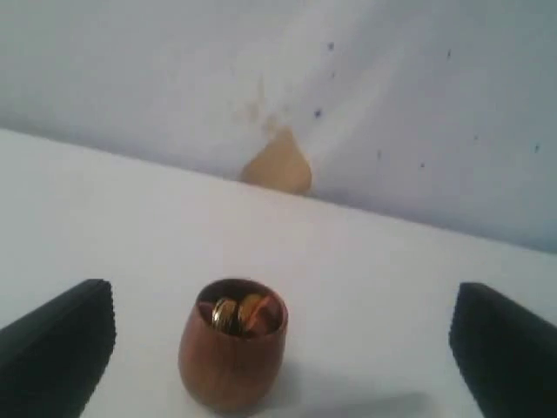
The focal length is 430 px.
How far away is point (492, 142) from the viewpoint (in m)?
0.68

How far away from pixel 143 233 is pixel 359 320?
256 millimetres

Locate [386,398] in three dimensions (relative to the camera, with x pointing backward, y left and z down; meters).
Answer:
(-0.347, -0.088, 0.167)

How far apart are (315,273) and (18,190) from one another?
1.197ft

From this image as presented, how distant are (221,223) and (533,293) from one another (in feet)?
1.39

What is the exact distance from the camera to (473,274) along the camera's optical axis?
1.929ft

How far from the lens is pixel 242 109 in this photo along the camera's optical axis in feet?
2.20

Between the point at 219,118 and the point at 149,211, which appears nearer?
the point at 149,211

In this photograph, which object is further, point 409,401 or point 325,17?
point 325,17

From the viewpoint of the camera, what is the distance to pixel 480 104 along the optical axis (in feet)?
2.14

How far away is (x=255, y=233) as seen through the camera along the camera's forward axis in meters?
0.55

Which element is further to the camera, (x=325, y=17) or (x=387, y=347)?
(x=325, y=17)

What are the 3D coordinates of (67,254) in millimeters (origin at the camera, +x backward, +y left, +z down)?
(-426, 207, 64)

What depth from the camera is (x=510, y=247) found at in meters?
0.71

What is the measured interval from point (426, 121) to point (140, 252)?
46.4 cm

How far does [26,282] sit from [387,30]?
544 mm

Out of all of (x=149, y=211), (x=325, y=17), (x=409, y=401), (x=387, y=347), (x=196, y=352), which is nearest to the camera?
(x=196, y=352)

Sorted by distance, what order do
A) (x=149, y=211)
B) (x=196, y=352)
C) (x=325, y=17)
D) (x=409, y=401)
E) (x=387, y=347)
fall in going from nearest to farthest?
(x=196, y=352)
(x=409, y=401)
(x=387, y=347)
(x=149, y=211)
(x=325, y=17)

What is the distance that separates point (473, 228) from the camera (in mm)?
738

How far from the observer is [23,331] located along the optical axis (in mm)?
86

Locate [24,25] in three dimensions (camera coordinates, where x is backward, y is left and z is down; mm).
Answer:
(-626, 365, -238)

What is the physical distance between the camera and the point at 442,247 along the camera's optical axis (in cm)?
64.6

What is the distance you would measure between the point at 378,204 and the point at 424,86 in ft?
0.66
